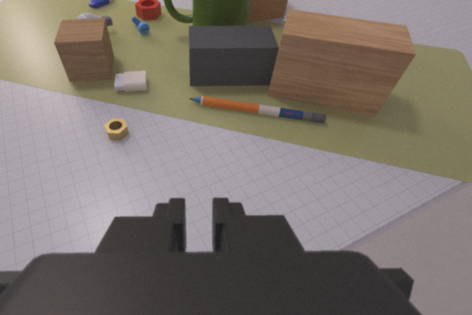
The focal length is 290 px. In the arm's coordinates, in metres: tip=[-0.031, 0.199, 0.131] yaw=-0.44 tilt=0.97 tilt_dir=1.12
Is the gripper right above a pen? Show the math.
Pen: at (260, 109)
Going straight down, the gripper lands at: (196, 282)
Error right in the image ≈ 0.065 m
Error up in the image ≈ 0.164 m
Image right, in the arm's axes = (cos(yaw), sin(yaw)) = (cos(-0.44), sin(-0.44)) = (0.905, -0.426)
Image up, in the arm's axes = (-sin(yaw), cos(yaw)) = (0.426, 0.905)
Move = error right × image right + error up × image up = 0.065 × (0.905, -0.426) + 0.164 × (0.426, 0.905) = (0.129, 0.121) m
Target = tip + move = (-0.031, 0.199) + (0.129, 0.121) = (0.098, 0.320) m
Length of the move = √(0.129² + 0.121²) = 0.177 m
Lined up (within 0.02 m)? 0.177 ≥ 0.02, so no
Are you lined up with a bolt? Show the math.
Bolt: at (141, 26)
Going straight down, the gripper lands at: (196, 282)
Error right in the image ≈ -0.073 m
Error up in the image ≈ 0.322 m
Image right, in the arm's axes = (cos(yaw), sin(yaw)) = (cos(-0.44), sin(-0.44)) = (0.905, -0.426)
Image up, in the arm's axes = (-sin(yaw), cos(yaw)) = (0.426, 0.905)
Move = error right × image right + error up × image up = -0.073 × (0.905, -0.426) + 0.322 × (0.426, 0.905) = (0.071, 0.323) m
Target = tip + move = (-0.031, 0.199) + (0.071, 0.323) = (0.040, 0.522) m
Length of the move = √(0.071² + 0.323²) = 0.331 m
Lined up (within 0.02 m)? 0.331 ≥ 0.02, so no
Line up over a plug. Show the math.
Plug: at (131, 81)
Going straight down, the gripper lands at: (196, 282)
Error right in the image ≈ -0.070 m
Error up in the image ≈ 0.203 m
Image right, in the arm's axes = (cos(yaw), sin(yaw)) = (cos(-0.44), sin(-0.44)) = (0.905, -0.426)
Image up, in the arm's axes = (-sin(yaw), cos(yaw)) = (0.426, 0.905)
Move = error right × image right + error up × image up = -0.070 × (0.905, -0.426) + 0.203 × (0.426, 0.905) = (0.023, 0.214) m
Target = tip + move = (-0.031, 0.199) + (0.023, 0.214) = (-0.008, 0.413) m
Length of the move = √(0.023² + 0.214²) = 0.215 m
Lined up already (within 0.02 m)? 0.215 ≥ 0.02, so no
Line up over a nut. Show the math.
Nut: at (115, 126)
Going straight down, the gripper lands at: (196, 282)
Error right in the image ≈ -0.079 m
Error up in the image ≈ 0.145 m
Image right, in the arm's axes = (cos(yaw), sin(yaw)) = (cos(-0.44), sin(-0.44)) = (0.905, -0.426)
Image up, in the arm's axes = (-sin(yaw), cos(yaw)) = (0.426, 0.905)
Move = error right × image right + error up × image up = -0.079 × (0.905, -0.426) + 0.145 × (0.426, 0.905) = (-0.010, 0.165) m
Target = tip + move = (-0.031, 0.199) + (-0.010, 0.165) = (-0.041, 0.364) m
Length of the move = √((-0.010)² + 0.165²) = 0.165 m
Lined up already (within 0.02 m)? 0.165 ≥ 0.02, so no
